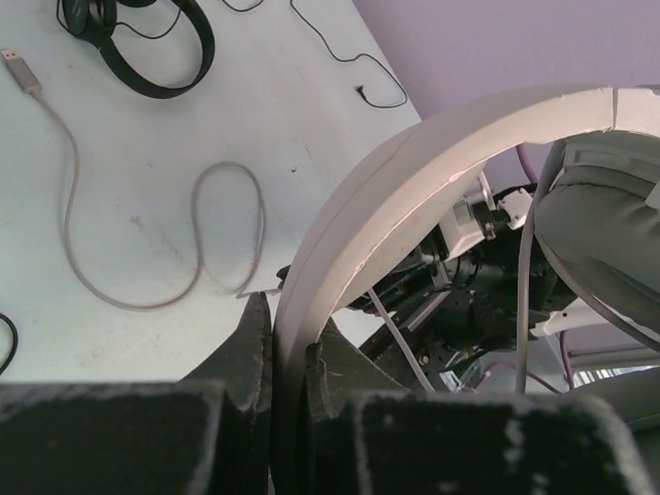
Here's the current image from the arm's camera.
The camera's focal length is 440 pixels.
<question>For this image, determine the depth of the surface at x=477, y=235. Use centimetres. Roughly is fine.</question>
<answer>31 cm, roughly.</answer>
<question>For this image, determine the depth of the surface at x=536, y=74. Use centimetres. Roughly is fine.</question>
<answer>76 cm, roughly.</answer>
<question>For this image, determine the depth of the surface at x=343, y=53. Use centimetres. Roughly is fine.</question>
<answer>79 cm, roughly.</answer>
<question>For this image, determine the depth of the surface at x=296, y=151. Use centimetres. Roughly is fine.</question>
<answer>64 cm, roughly.</answer>
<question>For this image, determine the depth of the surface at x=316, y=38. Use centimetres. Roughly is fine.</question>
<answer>75 cm, roughly.</answer>
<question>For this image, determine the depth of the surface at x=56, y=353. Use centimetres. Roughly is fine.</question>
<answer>38 cm, roughly.</answer>
